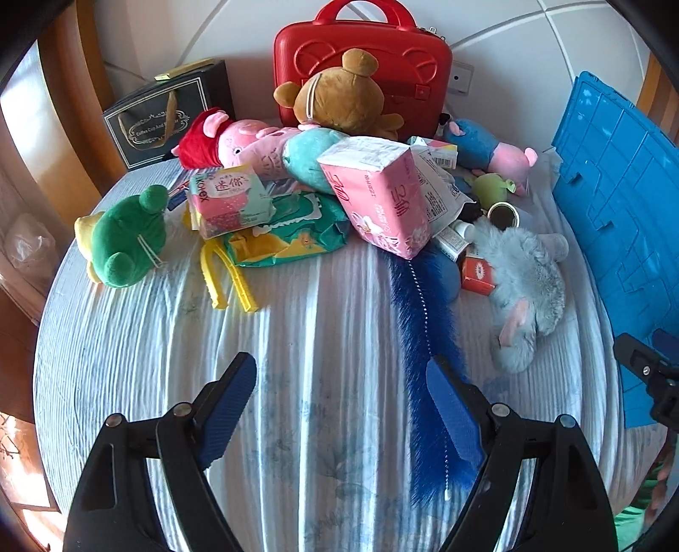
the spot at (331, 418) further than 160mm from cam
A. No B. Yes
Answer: B
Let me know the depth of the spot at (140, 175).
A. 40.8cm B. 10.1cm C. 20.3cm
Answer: A
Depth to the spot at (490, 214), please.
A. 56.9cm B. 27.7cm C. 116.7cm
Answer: B
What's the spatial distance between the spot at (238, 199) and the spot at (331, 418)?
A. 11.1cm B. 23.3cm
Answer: B
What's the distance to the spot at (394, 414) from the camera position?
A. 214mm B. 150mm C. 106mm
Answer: A
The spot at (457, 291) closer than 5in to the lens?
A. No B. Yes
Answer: A
